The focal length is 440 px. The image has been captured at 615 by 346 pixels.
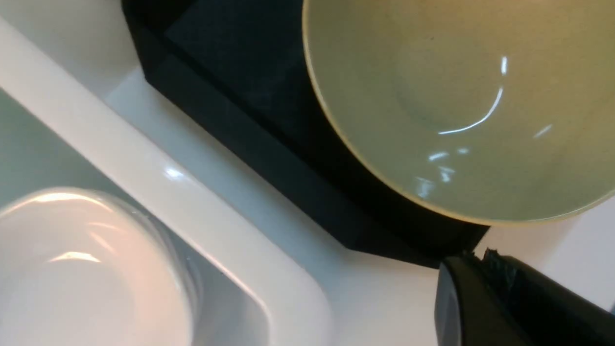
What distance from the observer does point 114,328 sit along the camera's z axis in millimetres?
224

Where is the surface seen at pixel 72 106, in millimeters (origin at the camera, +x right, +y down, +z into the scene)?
(-86, -24, 163)

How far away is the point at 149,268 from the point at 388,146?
0.507 ft

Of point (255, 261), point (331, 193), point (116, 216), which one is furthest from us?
point (331, 193)

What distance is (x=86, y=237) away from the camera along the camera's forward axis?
22.9 cm

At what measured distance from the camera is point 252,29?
0.322 meters

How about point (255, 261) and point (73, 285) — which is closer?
point (255, 261)

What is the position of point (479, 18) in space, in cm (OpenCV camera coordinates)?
(12.4, -11.2, 32.1)

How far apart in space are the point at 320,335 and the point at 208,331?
5.97 inches

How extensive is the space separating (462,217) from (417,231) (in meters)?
0.066

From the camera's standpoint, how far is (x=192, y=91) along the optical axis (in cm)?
28.3

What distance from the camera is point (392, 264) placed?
304 mm

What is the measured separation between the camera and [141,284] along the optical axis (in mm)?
223

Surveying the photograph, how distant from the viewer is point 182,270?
0.219 metres

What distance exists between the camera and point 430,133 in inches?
12.11

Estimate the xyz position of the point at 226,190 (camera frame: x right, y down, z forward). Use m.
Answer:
(-0.055, 0.012, 0.302)

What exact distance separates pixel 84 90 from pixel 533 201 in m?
0.239

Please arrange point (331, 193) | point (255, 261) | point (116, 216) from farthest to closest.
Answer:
point (331, 193)
point (116, 216)
point (255, 261)

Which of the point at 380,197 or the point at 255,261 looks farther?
the point at 380,197

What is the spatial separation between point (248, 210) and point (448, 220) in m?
0.139

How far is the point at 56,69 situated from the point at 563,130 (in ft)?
0.935

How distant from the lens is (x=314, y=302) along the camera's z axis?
15.7 cm

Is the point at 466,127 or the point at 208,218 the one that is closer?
the point at 208,218
